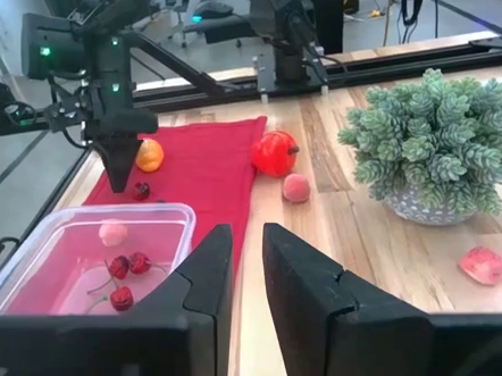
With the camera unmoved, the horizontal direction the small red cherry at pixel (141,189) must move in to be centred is right.
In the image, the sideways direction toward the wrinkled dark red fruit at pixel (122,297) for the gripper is left.
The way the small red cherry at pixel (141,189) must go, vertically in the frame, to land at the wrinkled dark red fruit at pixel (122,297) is down.
